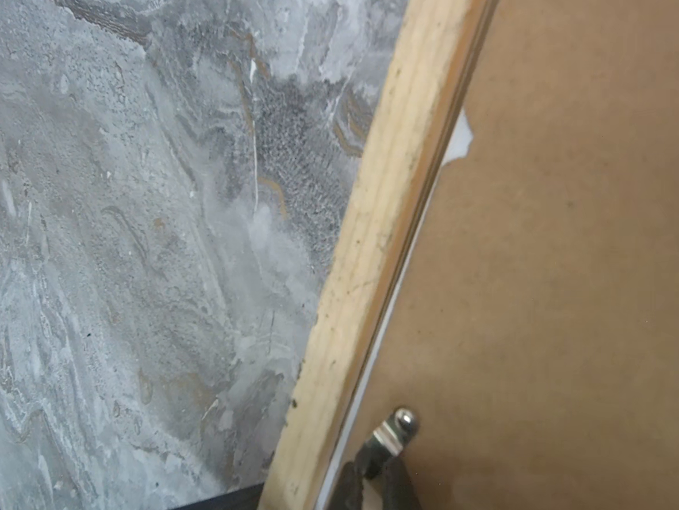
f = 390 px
closest to lens, the surface at (265,143) or the surface at (356,205):
surface at (356,205)
the surface at (21,354) ↔ the surface at (265,143) distance (centimeters):
27
distance between the surface at (444,365) and the surface at (356,205) (centimeters):
4
the surface at (639,419) compared to the small metal clip at (392,432), nearer:
surface at (639,419)
the small metal clip at (392,432) to the surface at (639,419) straight line (centimeters):
6
camera depth of the surface at (21,354) (centimeters):
30
